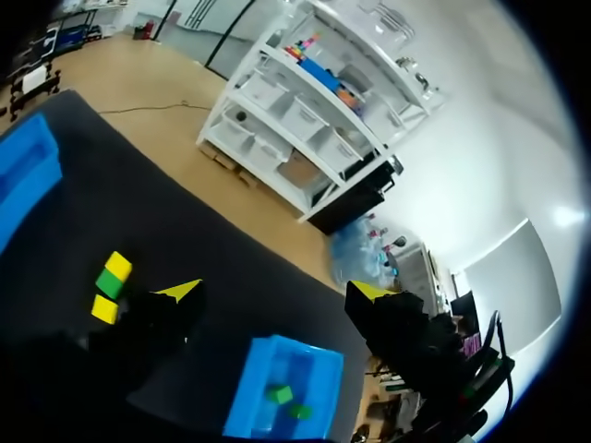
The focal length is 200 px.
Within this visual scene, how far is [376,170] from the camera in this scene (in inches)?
58.01

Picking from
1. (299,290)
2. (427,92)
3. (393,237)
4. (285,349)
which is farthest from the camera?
(393,237)

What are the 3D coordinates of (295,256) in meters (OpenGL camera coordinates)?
(0.091, -0.318, -1.495)

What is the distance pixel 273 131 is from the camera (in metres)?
1.463

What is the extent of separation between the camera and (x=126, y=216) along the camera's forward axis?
0.808ft

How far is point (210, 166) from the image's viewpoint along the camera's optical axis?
55.27 inches

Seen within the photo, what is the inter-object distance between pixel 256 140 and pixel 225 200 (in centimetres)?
49.4

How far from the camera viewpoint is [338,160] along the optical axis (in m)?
1.318

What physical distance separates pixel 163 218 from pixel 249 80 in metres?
1.200

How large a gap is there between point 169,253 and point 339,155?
1265 mm

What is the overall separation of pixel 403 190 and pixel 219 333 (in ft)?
6.608

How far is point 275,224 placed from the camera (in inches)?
60.49

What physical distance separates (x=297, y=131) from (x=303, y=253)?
0.943 meters

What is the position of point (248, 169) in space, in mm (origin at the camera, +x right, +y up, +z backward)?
(-270, 360, -1493)

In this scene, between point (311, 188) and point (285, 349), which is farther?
point (311, 188)

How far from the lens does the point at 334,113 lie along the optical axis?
4.835 ft

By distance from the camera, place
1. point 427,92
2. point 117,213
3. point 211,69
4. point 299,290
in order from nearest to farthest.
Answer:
point 117,213
point 299,290
point 427,92
point 211,69

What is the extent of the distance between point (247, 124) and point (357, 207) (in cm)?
113.4

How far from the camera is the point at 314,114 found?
3.665 ft

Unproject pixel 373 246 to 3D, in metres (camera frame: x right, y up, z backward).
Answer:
(0.780, -0.275, -1.550)

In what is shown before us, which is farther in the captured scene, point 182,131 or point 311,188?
point 311,188

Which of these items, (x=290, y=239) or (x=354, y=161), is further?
(x=290, y=239)

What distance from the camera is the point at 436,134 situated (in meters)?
1.316
